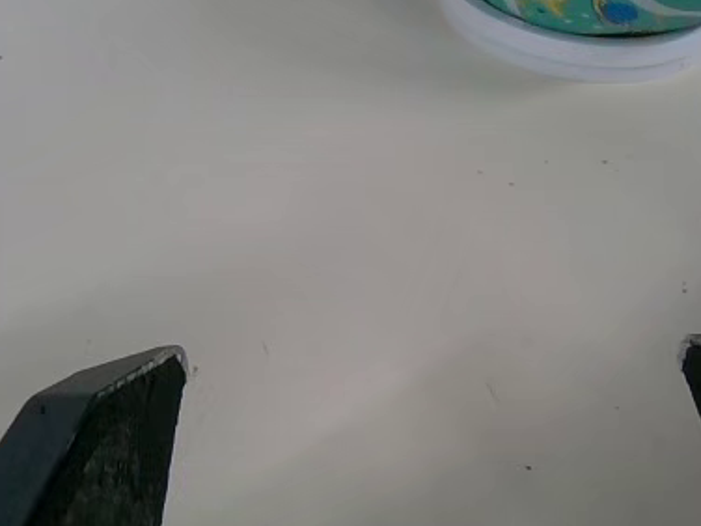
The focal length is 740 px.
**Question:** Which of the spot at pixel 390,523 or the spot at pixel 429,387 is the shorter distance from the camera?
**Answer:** the spot at pixel 390,523

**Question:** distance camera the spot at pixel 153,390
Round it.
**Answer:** 9 cm

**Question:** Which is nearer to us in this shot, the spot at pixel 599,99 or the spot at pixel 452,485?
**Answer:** the spot at pixel 452,485

